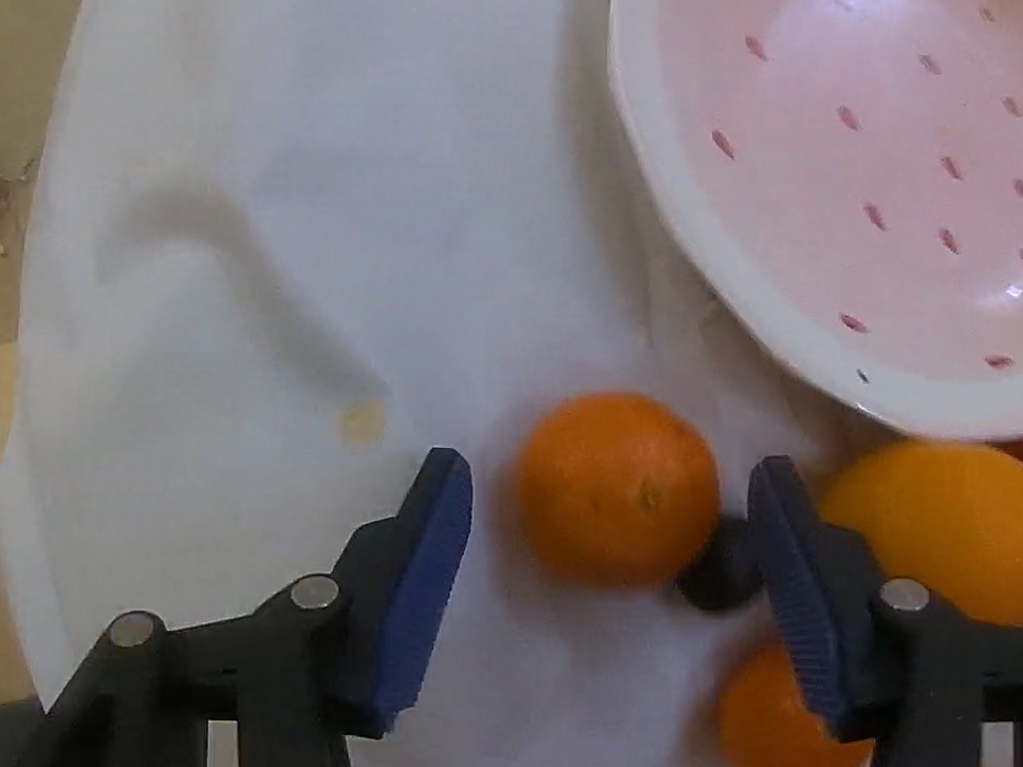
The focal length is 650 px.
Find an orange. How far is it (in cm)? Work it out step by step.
Location: (617, 485)
Endpoints: (514, 489), (719, 489)
Size in the image = 719 − 514 = 205 px
Physical size ≈ 4.1 cm
Depth = focal length × physical size / size in the image = 650 × 4.1 / 205 = 13.0 cm
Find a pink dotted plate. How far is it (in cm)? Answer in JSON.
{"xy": [881, 109], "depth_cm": 18.3}
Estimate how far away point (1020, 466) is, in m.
0.126
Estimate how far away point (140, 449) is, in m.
0.121
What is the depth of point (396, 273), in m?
0.134
